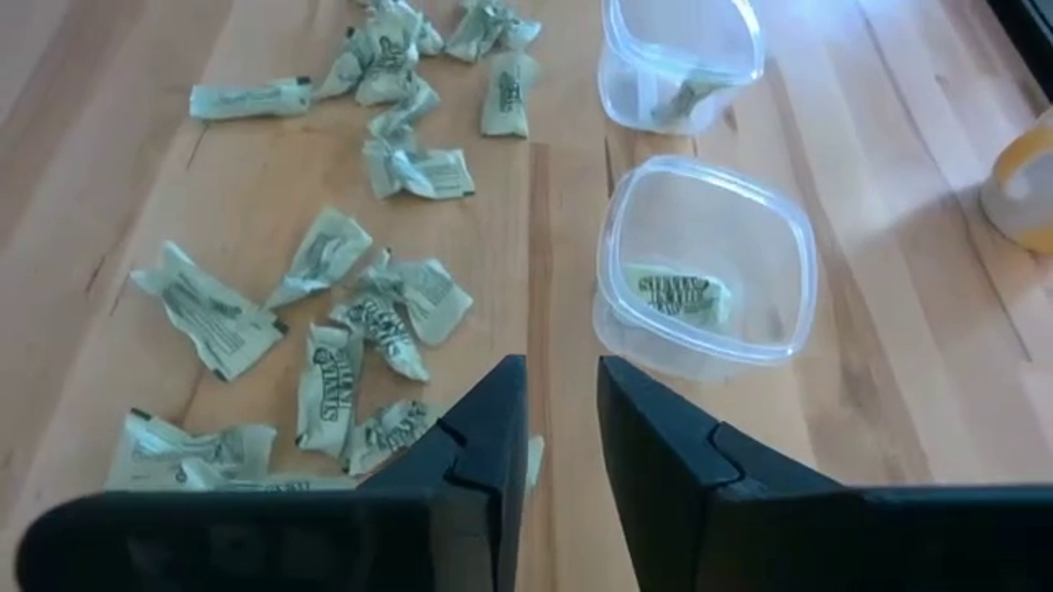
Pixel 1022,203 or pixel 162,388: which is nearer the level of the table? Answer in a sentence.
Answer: The one that's lower is pixel 162,388.
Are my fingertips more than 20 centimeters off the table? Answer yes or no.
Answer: no
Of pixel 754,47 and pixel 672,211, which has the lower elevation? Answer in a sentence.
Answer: The one that's lower is pixel 672,211.
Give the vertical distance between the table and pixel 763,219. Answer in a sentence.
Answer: Pixel 763,219 is 4.7 centimeters above the table.
